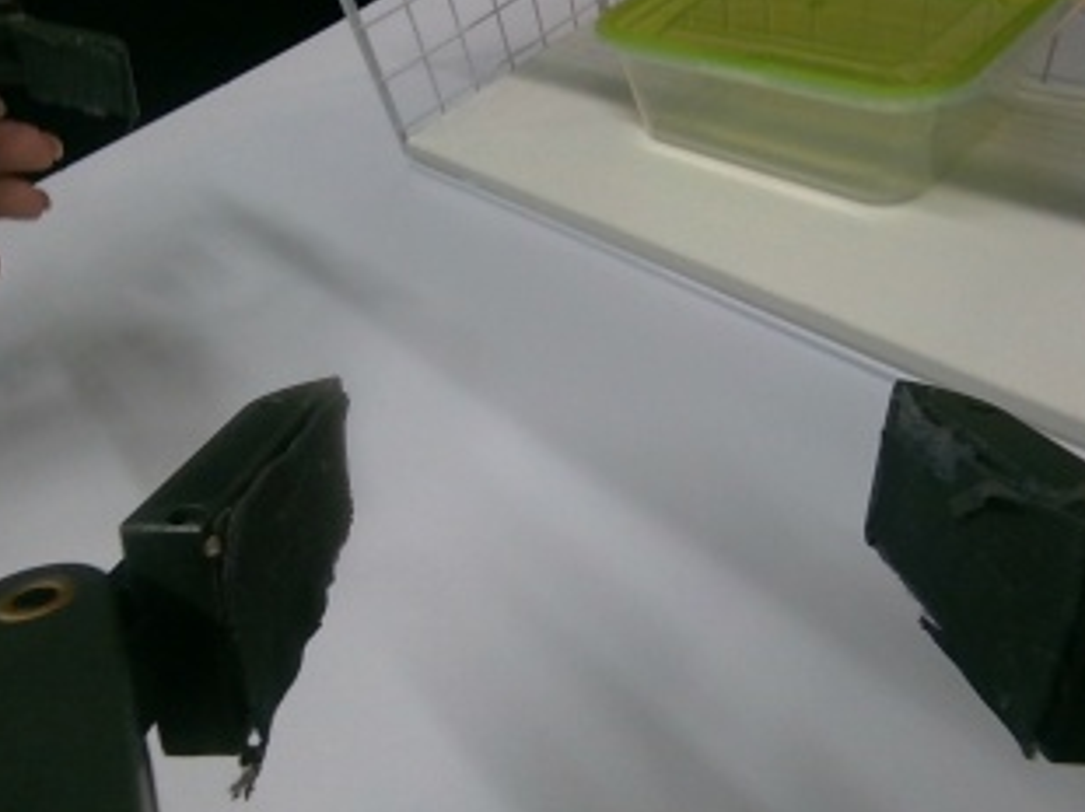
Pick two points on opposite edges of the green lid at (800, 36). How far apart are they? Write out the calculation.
Actual span ≈ 14.2 cm
Edges: (603, 36), (1020, 36)
Span in the image = 1020 − 603 = 417 px
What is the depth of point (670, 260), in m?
0.285
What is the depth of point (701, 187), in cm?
30.2
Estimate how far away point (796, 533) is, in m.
0.209
